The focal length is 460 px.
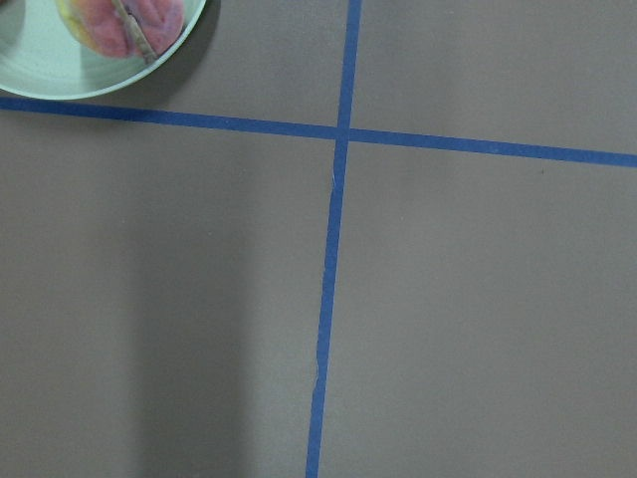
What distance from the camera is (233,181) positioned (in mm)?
372

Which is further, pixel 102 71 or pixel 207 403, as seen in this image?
pixel 207 403

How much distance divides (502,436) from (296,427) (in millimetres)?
174

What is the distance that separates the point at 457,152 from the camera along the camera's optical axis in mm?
377

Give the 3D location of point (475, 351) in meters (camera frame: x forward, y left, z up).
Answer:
(0.384, -0.131, -0.095)

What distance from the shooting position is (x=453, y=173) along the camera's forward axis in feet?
1.240

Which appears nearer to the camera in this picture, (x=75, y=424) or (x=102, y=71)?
(x=102, y=71)

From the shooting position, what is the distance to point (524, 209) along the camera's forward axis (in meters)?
0.381

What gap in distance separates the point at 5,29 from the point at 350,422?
416 mm

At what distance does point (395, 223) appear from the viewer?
378 millimetres

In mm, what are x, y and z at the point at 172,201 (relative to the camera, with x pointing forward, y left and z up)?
(371, 118, 29)

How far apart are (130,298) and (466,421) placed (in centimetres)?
29.6

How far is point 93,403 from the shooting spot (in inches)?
14.75

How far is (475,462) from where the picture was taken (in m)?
0.387

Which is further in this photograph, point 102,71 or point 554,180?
point 554,180

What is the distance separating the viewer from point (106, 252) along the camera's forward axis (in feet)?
1.216

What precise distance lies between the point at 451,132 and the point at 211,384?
0.938 feet

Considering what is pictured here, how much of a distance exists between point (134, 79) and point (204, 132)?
0.208ft

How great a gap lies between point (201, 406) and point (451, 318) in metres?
0.219

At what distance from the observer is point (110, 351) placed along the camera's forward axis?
0.374 metres

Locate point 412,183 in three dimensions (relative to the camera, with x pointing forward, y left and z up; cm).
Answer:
(37.7, -7.7, 4.4)
